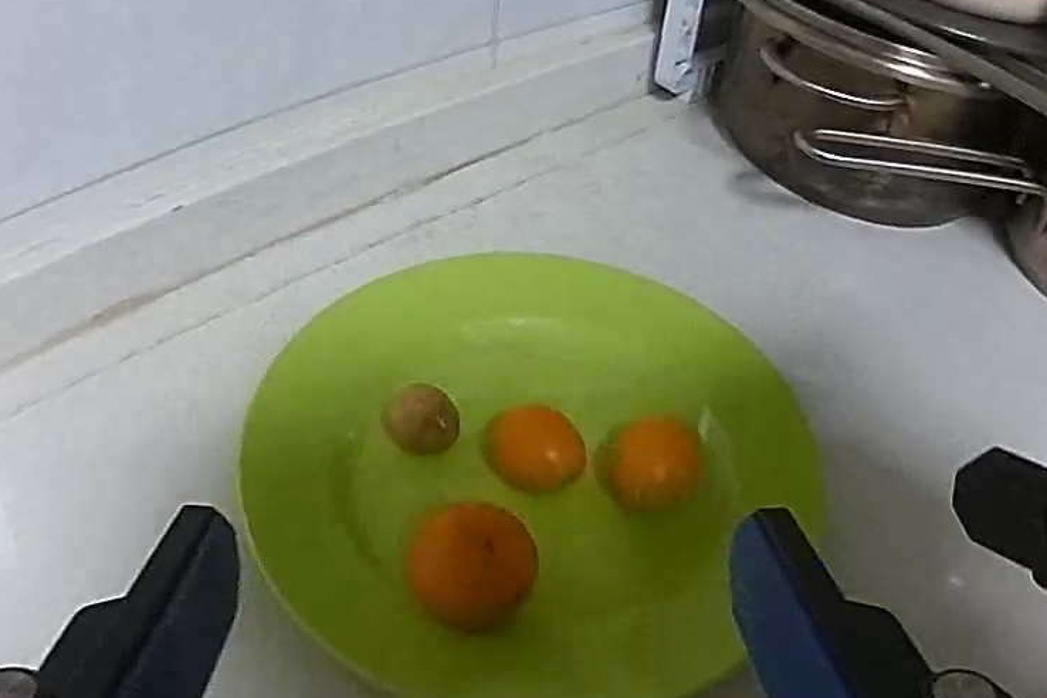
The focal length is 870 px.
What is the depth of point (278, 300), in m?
0.406
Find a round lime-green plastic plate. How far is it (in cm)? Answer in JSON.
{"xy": [623, 629], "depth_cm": 27.9}
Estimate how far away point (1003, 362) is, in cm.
39.8
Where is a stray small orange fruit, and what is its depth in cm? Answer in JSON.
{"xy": [474, 558], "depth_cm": 26.4}
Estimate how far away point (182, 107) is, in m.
0.373
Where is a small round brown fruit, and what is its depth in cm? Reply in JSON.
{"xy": [419, 417], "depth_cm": 32.4}
